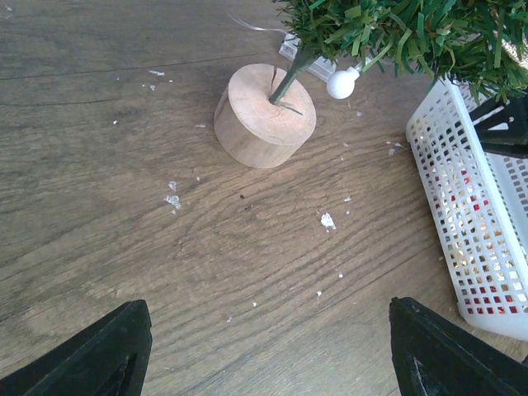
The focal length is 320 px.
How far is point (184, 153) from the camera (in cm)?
30.8
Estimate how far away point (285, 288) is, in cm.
30.2
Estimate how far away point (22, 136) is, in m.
0.255
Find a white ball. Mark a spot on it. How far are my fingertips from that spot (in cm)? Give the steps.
Where the fingertips would meet: pixel (269, 318), depth ≈ 9.5 cm
White ball: pixel (340, 86), depth ≈ 17.9 cm
Forward = object depth − fingertip depth = 17.9 − 9.5 = 8.4 cm
Right of the fingertips ≈ 4.0 cm
Down from the fingertips ≈ -9.8 cm
Straight-line distance = √(forward² + right² + down²) = √(8.4² + 4.0² + (-9.8)²) = 13.5 cm
